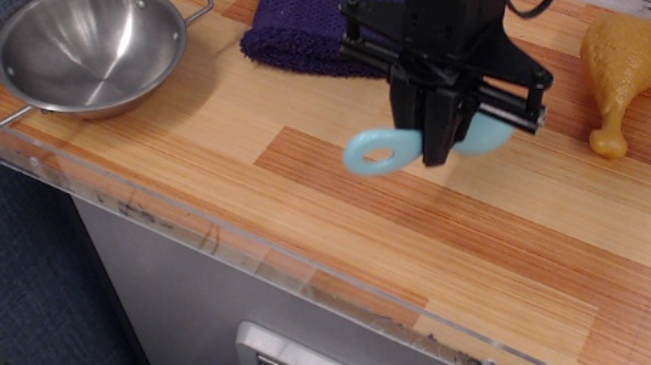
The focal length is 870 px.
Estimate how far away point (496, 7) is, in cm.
38.1
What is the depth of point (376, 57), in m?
0.396
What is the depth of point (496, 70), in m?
0.361
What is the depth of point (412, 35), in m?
0.368
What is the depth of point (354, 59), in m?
0.404
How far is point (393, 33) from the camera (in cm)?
37.7
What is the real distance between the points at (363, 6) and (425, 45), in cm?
4.1
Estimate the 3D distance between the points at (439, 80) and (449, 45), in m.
0.028
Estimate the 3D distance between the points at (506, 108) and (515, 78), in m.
0.020
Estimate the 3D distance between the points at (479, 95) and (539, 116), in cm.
2.8
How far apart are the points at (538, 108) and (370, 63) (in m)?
0.082
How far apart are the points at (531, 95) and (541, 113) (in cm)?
1.1
